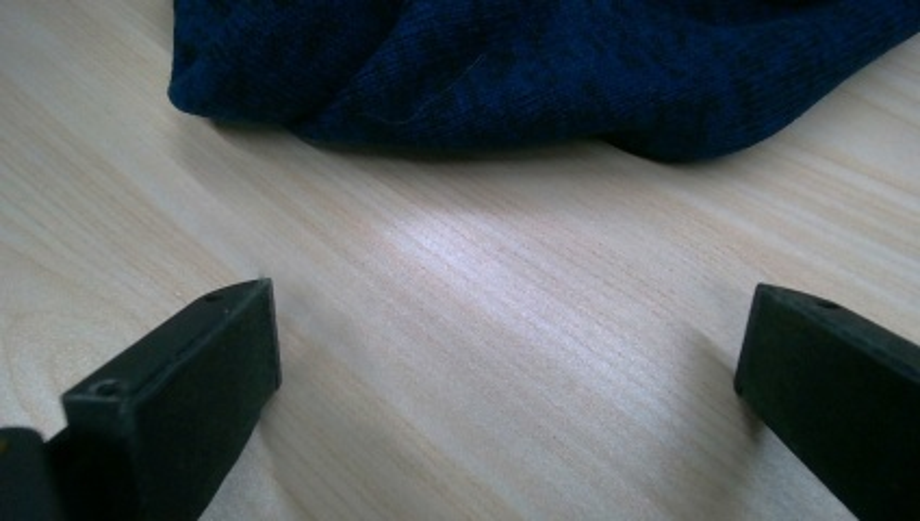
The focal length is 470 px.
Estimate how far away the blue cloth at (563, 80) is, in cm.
11.9
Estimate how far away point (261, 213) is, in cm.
11.7
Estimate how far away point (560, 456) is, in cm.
9.3
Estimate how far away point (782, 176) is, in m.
0.122
